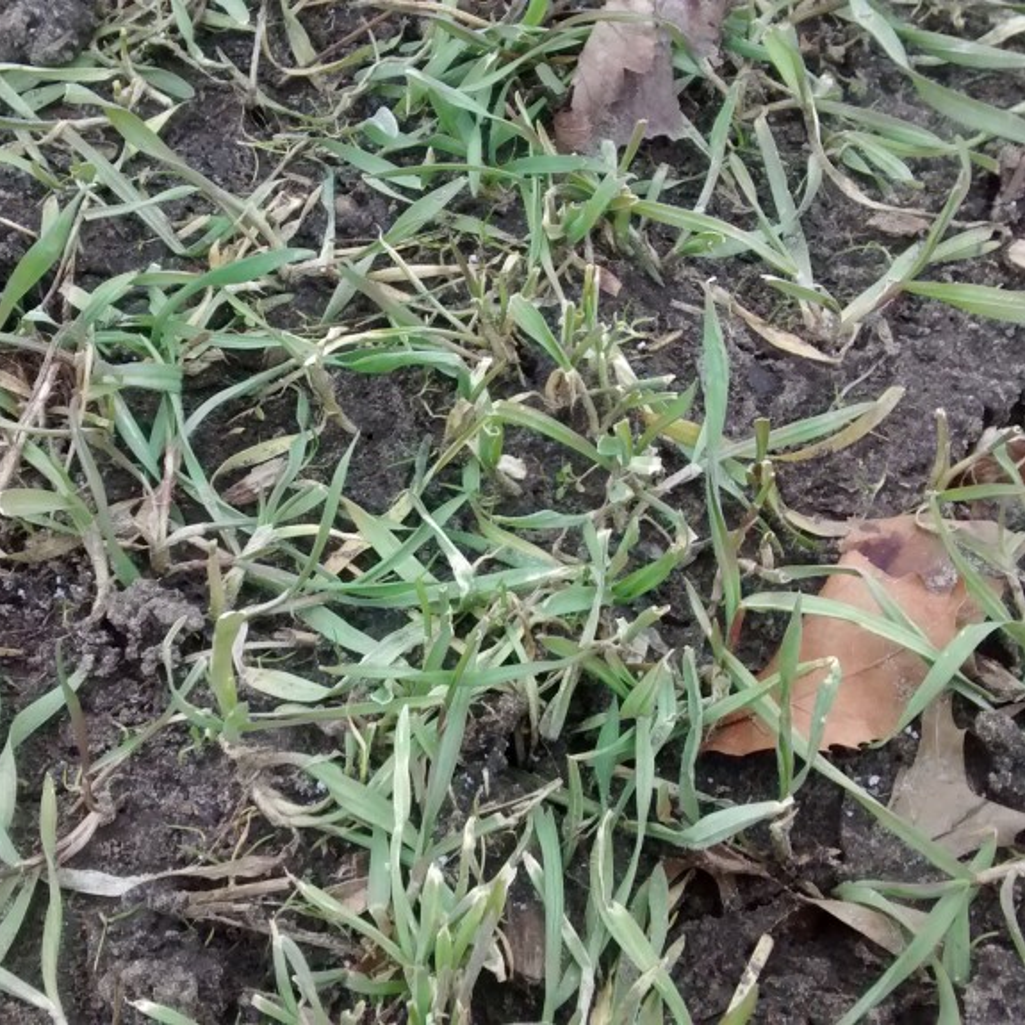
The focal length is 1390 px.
lens-to-brown leaf fragment at (861,647) distance = 35.6 cm
